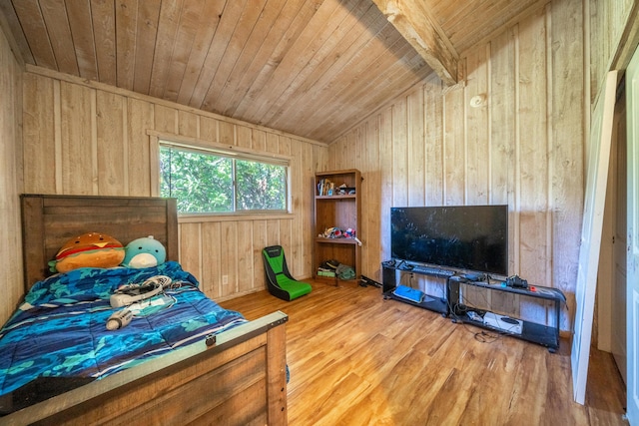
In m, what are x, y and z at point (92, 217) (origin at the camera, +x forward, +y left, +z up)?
(2.15, 2.02, -0.04)

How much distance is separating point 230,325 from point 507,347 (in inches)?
89.5

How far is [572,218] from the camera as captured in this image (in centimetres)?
219

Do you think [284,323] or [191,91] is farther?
[191,91]

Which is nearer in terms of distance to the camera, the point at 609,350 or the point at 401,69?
the point at 609,350

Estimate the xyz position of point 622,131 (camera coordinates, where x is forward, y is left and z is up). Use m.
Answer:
(1.80, -2.26, 0.61)

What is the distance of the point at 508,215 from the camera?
2.45 metres

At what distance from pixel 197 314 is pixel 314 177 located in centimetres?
299

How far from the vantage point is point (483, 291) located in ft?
8.84

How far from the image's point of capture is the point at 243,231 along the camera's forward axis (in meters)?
3.24

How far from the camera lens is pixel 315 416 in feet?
4.55

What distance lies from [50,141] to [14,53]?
2.03 ft

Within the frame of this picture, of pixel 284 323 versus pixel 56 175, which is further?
pixel 56 175

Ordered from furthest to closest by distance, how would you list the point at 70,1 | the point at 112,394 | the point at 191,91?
the point at 191,91, the point at 70,1, the point at 112,394

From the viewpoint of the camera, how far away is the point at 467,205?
2742 mm

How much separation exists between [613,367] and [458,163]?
2085 mm

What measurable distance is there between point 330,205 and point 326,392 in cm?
288

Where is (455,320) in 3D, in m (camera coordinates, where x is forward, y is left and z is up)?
(2.47, -1.39, -1.10)

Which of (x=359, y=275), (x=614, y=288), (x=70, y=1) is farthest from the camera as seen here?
(x=359, y=275)

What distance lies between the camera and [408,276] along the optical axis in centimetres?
332

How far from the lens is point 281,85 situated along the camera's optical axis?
2699 mm

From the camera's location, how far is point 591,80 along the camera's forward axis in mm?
2080

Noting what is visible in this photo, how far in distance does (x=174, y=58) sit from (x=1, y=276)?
1926mm
